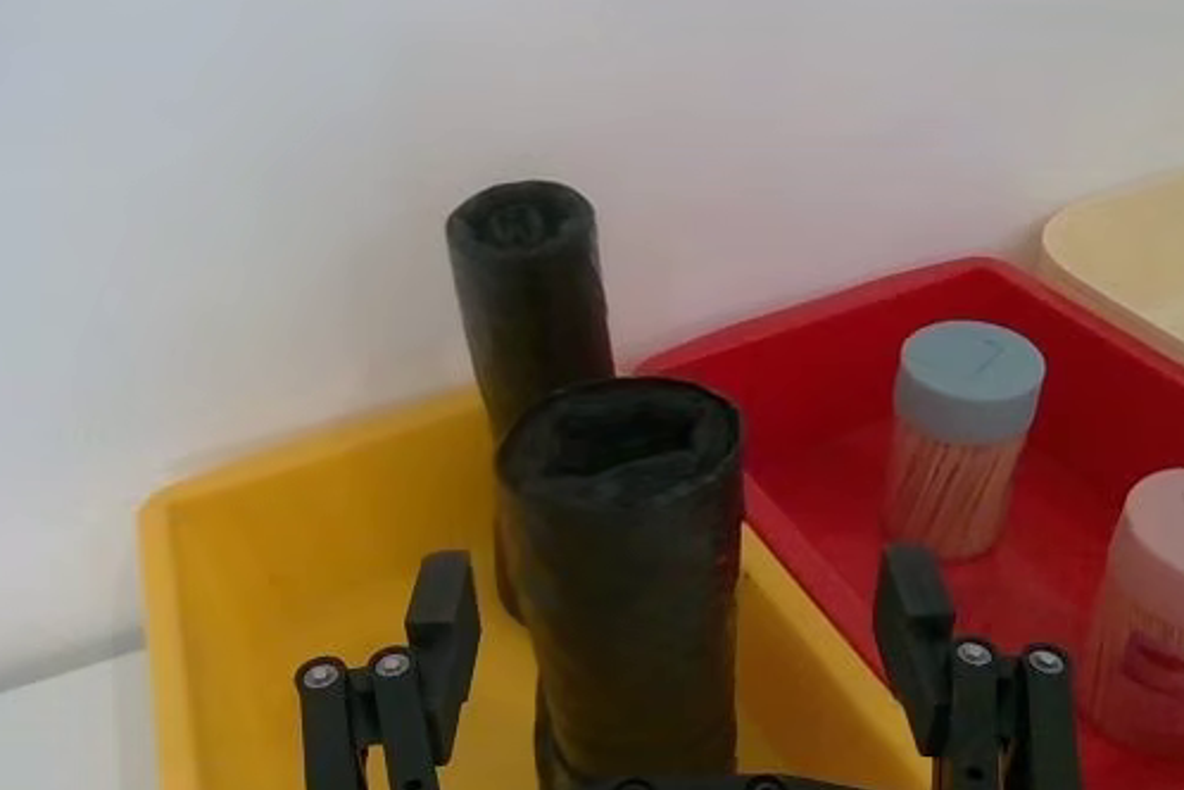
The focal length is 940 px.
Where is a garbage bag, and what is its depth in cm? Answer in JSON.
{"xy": [621, 562], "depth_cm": 17.3}
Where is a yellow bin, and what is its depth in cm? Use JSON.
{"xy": [246, 729], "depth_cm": 31.8}
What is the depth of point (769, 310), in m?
0.42
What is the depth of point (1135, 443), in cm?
37.2
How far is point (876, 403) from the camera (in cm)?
44.8
